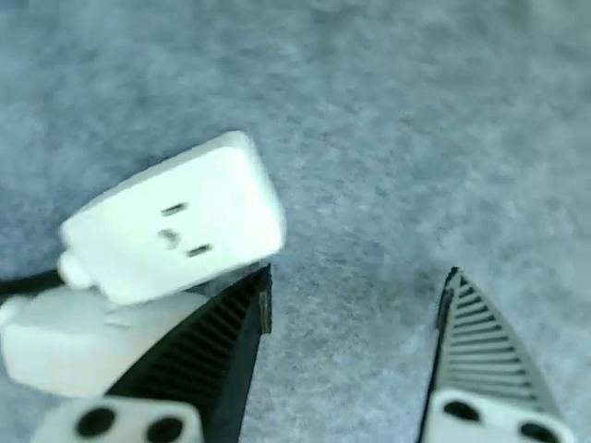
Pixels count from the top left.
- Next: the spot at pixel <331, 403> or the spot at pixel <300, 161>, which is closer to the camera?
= spot at pixel <300, 161>
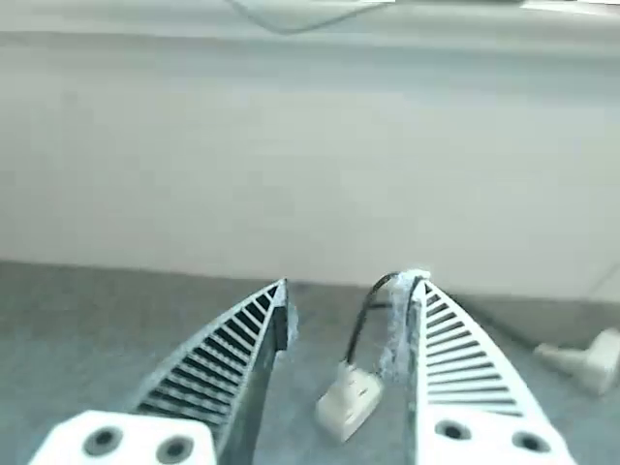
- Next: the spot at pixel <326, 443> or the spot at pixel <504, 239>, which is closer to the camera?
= spot at pixel <326, 443>
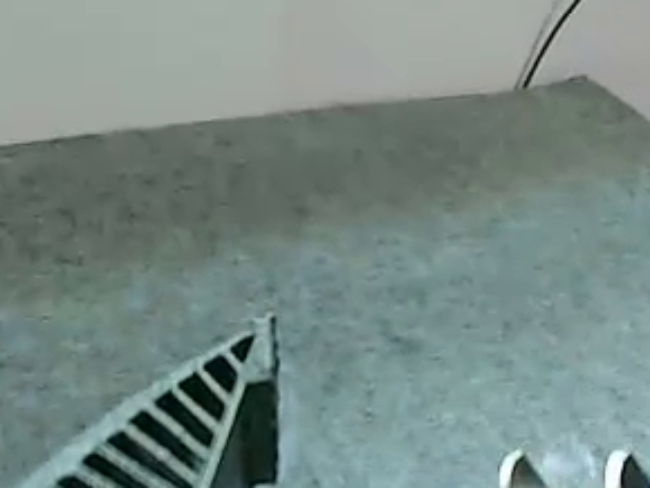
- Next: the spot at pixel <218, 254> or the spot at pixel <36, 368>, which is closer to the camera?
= spot at pixel <36, 368>
